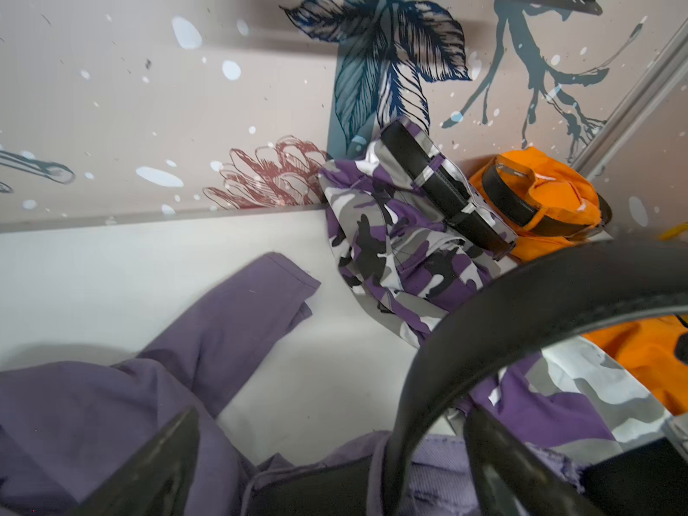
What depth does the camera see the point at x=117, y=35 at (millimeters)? 327 mm.
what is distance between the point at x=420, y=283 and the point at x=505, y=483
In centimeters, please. 32.5 cm.
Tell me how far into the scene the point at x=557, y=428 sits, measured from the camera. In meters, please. 0.311 m.
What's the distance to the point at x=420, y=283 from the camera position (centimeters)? 39.6 cm.
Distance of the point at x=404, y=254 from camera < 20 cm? No.
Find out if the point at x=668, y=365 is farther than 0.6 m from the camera No.
